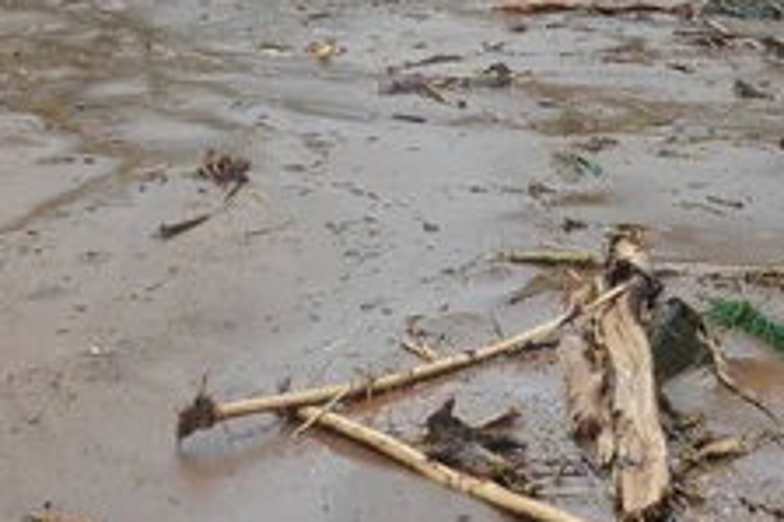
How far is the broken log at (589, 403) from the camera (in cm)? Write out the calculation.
Edge pixels: (578, 321), (599, 466)
True size ~ 39.6 cm
Size in the image = sqrt((599 - 578)**2 + (466 - 321)**2) = 147 px
Focal length ~ 1250 px
Depth = focal length * true size / size in the image = 1250 * 39.6 / 147 = 336.7 cm
